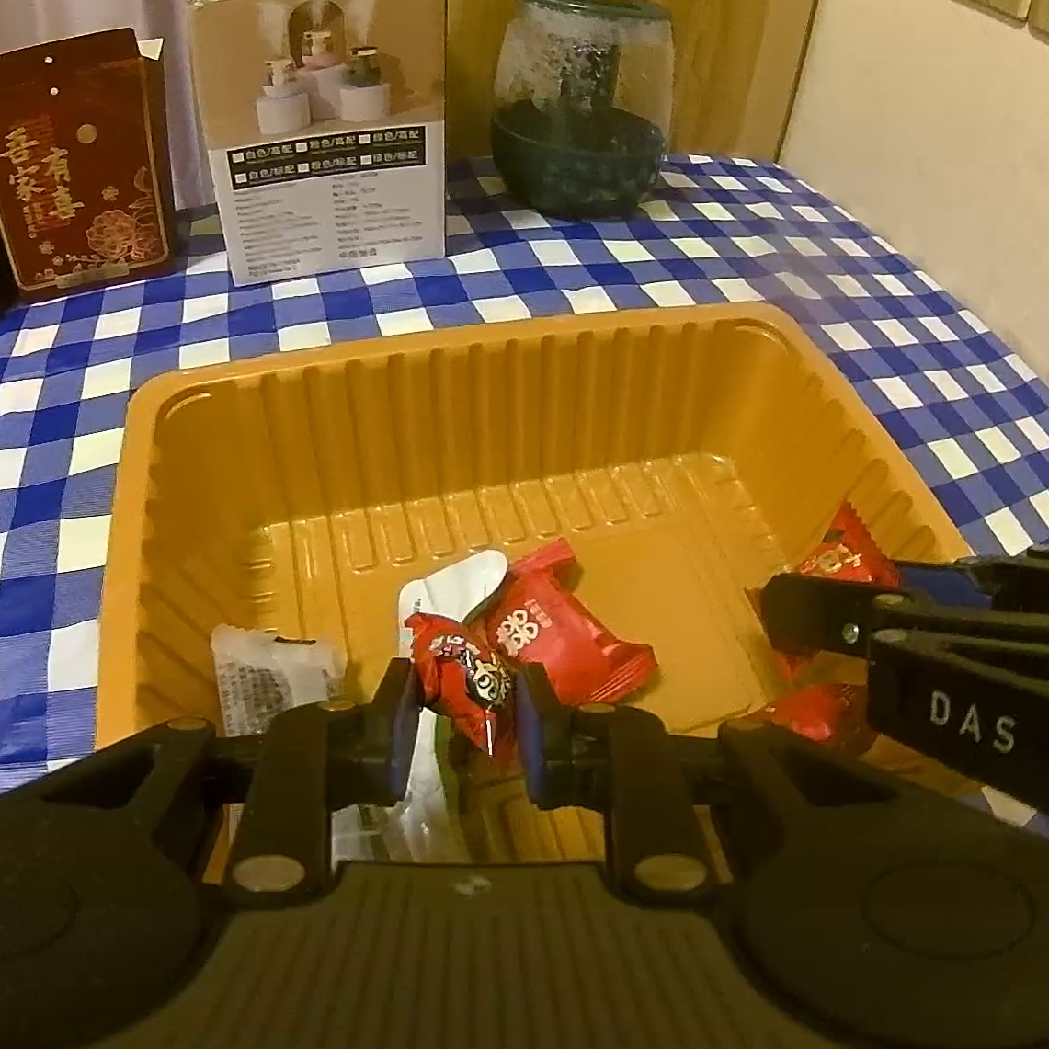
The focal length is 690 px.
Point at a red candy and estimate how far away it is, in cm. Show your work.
Pixel: (465, 677)
Endpoints: (436, 711), (489, 645)
Apparent size = √((489 - 436)² + (711 - 645)²) = 85 px
Physical size ≈ 1.9 cm
Distance = focal length · physical size / apparent size = 690 · 1.9 / 85 = 15.4 cm
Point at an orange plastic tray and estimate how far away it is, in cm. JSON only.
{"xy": [689, 449], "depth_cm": 30.3}
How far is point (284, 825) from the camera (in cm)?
6.8
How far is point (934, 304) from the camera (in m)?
0.436
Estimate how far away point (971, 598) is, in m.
0.145
